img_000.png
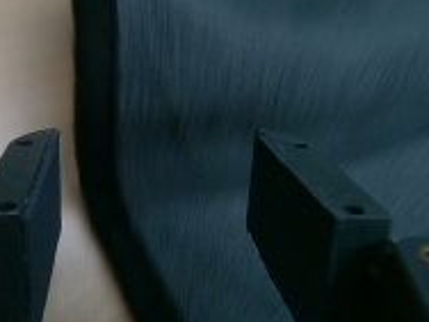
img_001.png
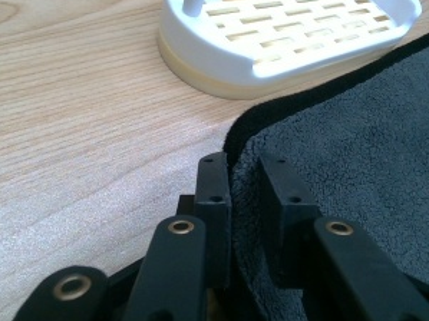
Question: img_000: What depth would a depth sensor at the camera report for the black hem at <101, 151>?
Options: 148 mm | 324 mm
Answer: 148 mm

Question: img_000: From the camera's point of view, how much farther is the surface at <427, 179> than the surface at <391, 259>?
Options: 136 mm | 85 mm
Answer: 136 mm

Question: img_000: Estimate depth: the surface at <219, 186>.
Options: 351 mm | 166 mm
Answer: 166 mm

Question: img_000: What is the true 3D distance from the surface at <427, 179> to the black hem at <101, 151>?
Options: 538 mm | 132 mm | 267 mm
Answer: 132 mm

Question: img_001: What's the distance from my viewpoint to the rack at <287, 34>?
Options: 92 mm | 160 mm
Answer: 160 mm

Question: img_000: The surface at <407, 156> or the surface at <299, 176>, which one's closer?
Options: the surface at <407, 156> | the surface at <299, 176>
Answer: the surface at <299, 176>

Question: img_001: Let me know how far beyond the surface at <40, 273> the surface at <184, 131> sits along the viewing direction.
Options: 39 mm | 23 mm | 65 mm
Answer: 39 mm

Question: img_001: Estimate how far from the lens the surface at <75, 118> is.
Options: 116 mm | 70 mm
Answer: 116 mm

